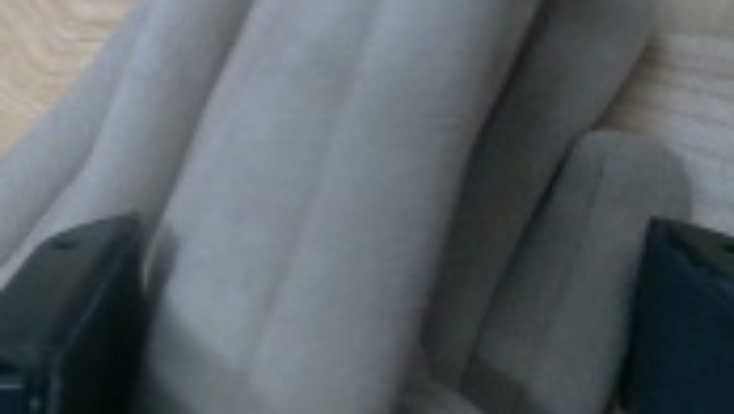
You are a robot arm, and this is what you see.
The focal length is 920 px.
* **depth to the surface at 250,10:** 10 centimeters
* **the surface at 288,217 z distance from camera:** 8 centimeters
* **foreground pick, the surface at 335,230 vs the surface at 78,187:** the surface at 335,230
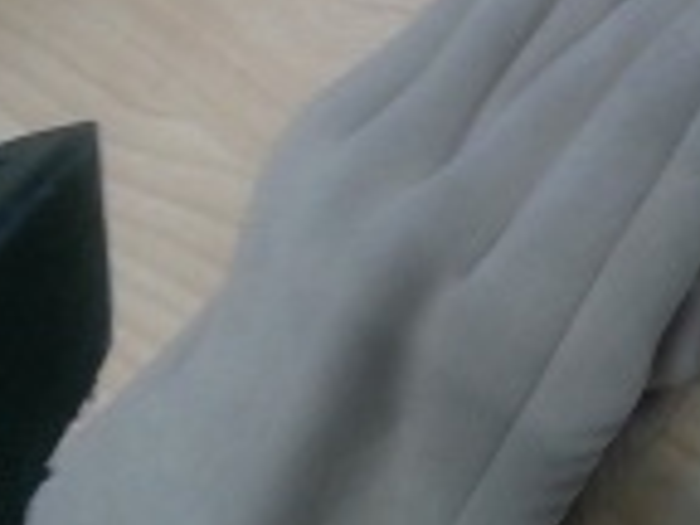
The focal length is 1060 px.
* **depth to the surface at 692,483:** 18 centimeters
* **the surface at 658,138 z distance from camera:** 17 centimeters
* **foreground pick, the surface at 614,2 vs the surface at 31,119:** the surface at 614,2
